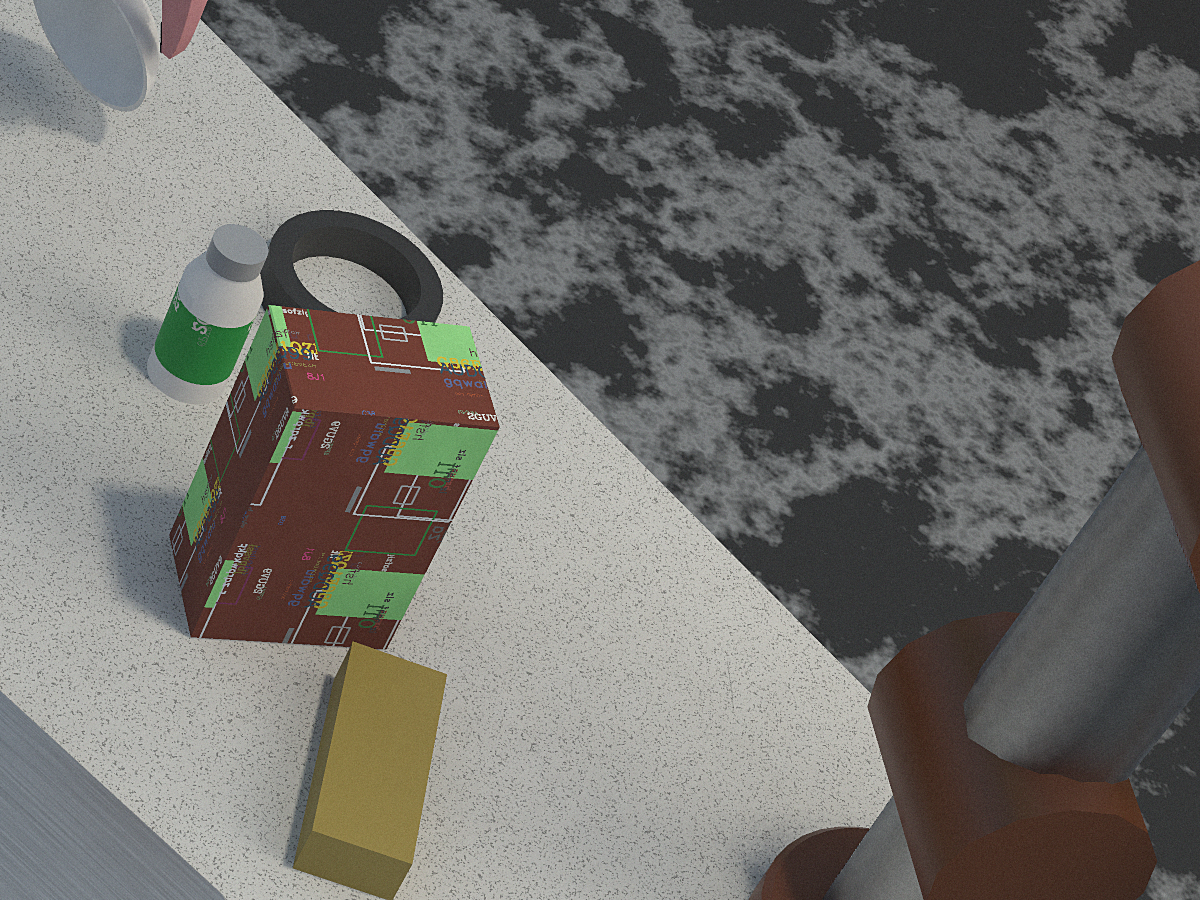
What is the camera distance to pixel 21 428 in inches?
69.16

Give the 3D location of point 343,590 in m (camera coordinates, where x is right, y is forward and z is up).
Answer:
(-0.128, 1.700, -0.070)

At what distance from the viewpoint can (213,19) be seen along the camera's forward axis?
10.700 feet

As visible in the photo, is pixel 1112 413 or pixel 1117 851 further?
pixel 1112 413

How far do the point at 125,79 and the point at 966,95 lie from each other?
187.0cm

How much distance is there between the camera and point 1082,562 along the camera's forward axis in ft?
4.929

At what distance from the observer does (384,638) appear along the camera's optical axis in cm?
173.7

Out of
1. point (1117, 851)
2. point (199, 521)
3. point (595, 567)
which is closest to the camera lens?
point (1117, 851)

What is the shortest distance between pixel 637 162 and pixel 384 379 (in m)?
1.753

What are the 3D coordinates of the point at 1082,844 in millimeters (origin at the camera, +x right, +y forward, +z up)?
(220, 1553, -180)

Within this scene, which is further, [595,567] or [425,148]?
[425,148]

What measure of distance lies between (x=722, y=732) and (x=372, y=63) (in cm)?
162.6

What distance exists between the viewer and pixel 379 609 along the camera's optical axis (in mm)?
1718

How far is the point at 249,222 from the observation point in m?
1.939

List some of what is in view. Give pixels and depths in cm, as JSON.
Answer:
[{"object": "bottle", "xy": [210, 317], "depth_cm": 177.5}, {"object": "box", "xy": [331, 478], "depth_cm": 163.5}]

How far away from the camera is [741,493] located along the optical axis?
306.8 centimetres

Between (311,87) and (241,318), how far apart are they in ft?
4.900

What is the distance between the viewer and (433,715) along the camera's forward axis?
5.522ft
